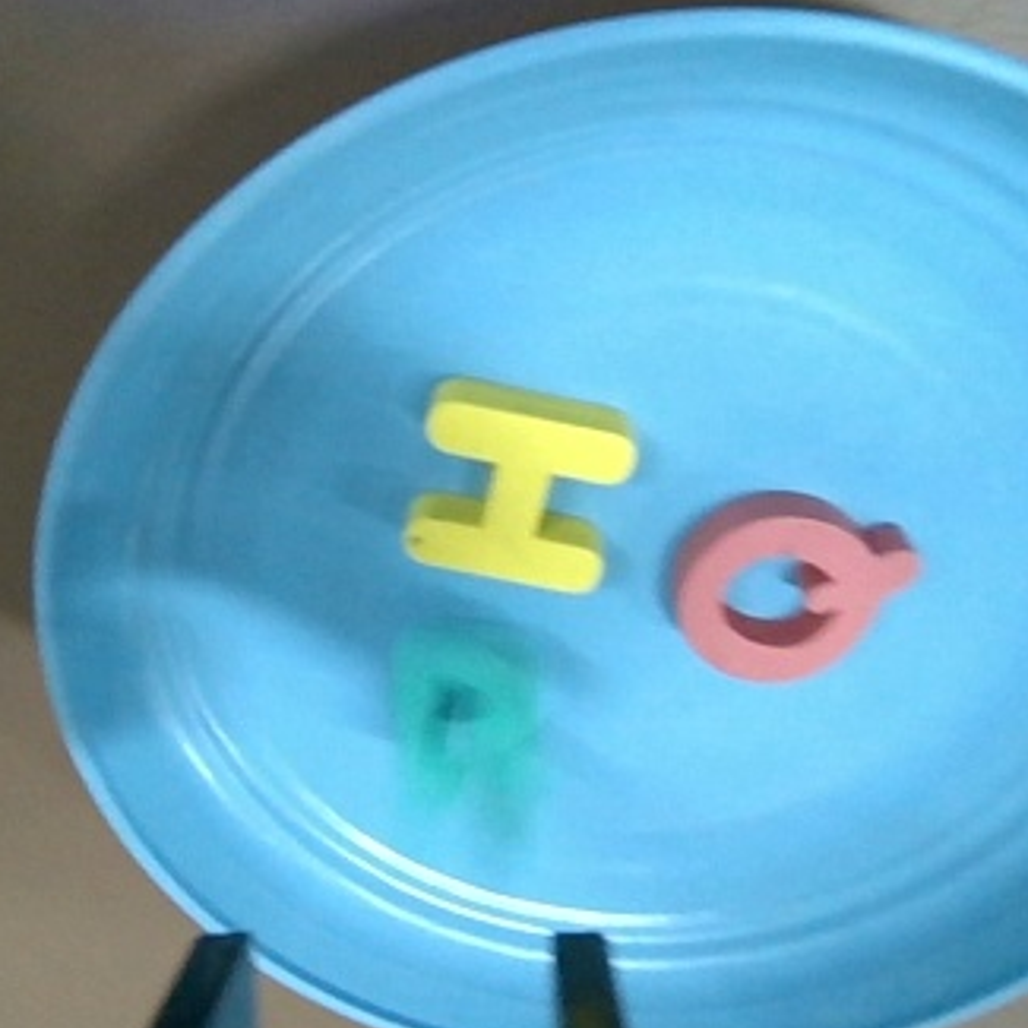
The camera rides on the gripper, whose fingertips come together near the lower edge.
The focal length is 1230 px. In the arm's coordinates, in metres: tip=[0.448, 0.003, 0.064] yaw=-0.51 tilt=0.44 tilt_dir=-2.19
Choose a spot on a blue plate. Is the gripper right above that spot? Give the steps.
Blue plate: at (871, 270)
Going straight down, the gripper lands at: (432, 714)
Offset right in the image ≈ 0.065 m
Offset up in the image ≈ 0.079 m
Image right, in the arm's axes = (cos(yaw), sin(yaw)) = (cos(-0.51), sin(-0.51)) = (0.873, -0.488)
Image up, in the arm's axes = (-sin(yaw), cos(yaw)) = (0.488, 0.873)
Move = offset right × image right + offset up × image up = 0.065 × (0.873, -0.488) + 0.079 × (0.488, 0.873) = (0.095, 0.037) m
Goal = tip + move = (0.448, 0.003) + (0.095, 0.037) = (0.543, 0.040) m
Length of the move = √(0.095² + 0.037²) = 0.102 m
Lined up (within 0.02 m)? 0.102 ≥ 0.02, so no
